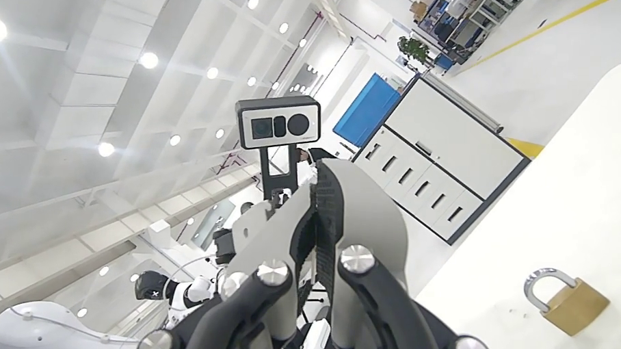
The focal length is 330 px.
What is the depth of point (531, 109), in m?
2.564
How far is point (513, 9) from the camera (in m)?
5.442
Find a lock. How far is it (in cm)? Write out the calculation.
Position in the image: (568, 304)
Opposite edges: (546, 319), (577, 278)
Size in pixels = √((577 - 546)² + (319 - 278)²) = 51 px
True size ≈ 4.4 cm
Depth = focal length × true size / size in pixels = 330 × 4.4 / 51 = 28.5 cm
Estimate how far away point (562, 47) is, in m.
2.770
